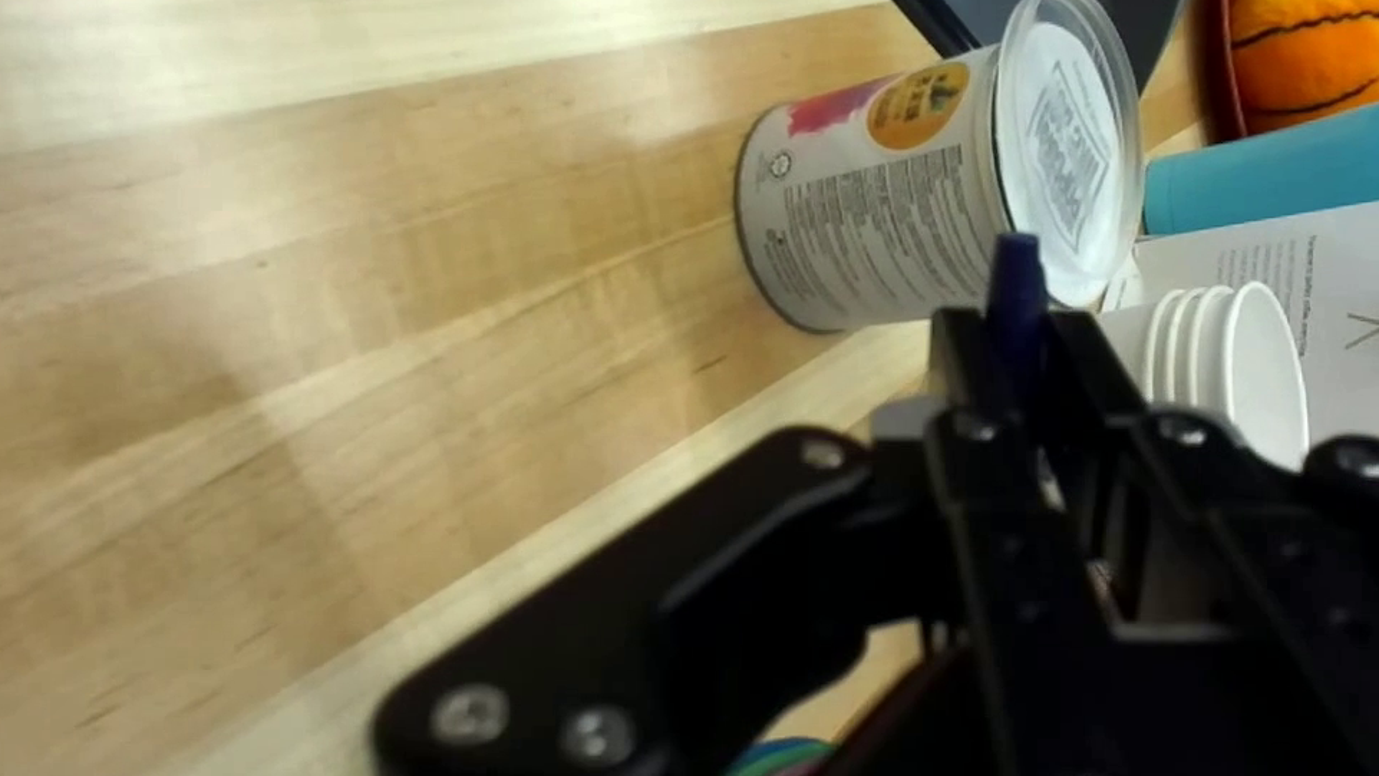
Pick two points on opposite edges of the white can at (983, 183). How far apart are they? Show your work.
Physical size ≈ 12.2 cm
Opposite edges: (757, 283), (1135, 116)
Size in pixels = sqrt((1135 - 757)^2 + (283 - 116)^2) = 413 px
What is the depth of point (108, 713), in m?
0.176
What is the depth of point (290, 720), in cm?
19.8
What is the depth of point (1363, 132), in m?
0.497
